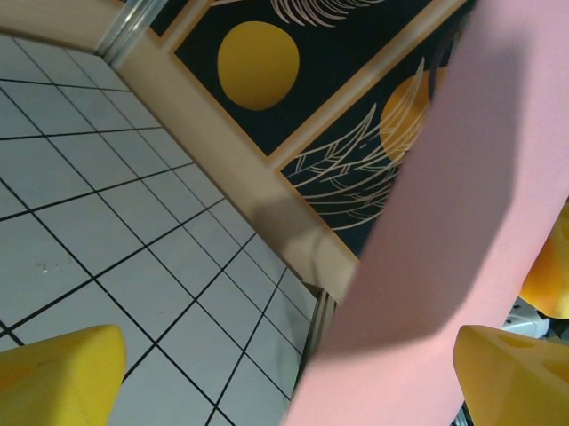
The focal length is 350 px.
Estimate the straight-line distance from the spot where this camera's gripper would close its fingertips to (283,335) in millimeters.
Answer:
527

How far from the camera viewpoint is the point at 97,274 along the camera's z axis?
1.290ft

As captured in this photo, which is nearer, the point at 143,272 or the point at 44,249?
the point at 44,249

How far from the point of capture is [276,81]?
29.30 inches

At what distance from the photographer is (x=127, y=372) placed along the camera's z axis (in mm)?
348

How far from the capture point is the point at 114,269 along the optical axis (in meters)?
0.416

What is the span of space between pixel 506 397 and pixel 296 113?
2.377 feet

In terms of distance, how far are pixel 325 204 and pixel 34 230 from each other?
1.817 ft

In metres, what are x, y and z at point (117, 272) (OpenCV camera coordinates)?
(-0.197, 0.068, 0.418)

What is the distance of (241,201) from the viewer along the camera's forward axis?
82.6cm

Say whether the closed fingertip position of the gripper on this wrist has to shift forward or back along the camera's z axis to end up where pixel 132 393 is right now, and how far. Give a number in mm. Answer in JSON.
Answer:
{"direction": "forward", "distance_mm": 244}

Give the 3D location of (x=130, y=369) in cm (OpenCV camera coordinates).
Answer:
(-15.4, 15.6, 35.1)

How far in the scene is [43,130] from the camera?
473 mm

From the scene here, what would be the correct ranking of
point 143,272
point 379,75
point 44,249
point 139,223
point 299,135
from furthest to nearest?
point 299,135
point 379,75
point 139,223
point 143,272
point 44,249

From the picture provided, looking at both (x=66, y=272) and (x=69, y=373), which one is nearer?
(x=69, y=373)

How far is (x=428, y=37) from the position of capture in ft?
2.163

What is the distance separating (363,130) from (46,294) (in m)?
0.614

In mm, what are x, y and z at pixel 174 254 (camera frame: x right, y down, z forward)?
(-159, 58, 516)

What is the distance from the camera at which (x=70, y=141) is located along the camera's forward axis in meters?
0.501

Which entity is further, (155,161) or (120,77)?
(120,77)

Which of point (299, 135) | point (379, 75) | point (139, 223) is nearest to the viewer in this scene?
point (139, 223)

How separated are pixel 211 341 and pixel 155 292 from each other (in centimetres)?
9.7

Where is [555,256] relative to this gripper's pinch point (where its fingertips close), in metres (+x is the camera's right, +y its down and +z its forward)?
(0.099, -0.019, 0.034)

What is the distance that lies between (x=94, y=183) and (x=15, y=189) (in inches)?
4.24

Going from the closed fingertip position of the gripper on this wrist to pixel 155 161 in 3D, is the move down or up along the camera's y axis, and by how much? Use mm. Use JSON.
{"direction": "up", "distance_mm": 131}

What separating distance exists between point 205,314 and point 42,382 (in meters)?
0.438

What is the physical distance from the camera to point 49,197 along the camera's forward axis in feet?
1.349
